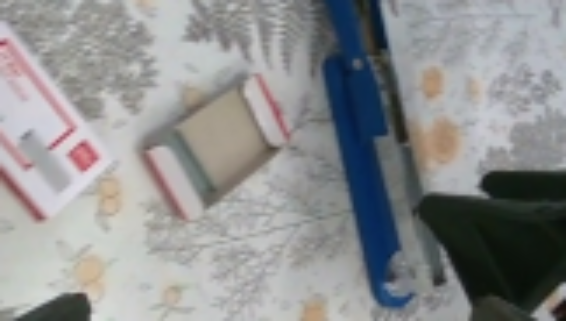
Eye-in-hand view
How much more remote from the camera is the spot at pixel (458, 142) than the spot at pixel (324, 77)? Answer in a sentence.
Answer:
My estimate is 7.8 centimetres.
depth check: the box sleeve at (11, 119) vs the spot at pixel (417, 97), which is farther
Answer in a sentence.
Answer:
The spot at pixel (417, 97) is further.
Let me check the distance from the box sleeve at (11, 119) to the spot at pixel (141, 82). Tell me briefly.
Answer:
About 6.6 centimetres, straight-line.
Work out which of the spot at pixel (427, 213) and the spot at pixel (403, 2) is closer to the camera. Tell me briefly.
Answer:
The spot at pixel (427, 213).
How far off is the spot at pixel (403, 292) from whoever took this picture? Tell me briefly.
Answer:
Somewhere near 38.9 centimetres.
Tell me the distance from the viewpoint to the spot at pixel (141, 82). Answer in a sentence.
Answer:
That's 30.2 centimetres.
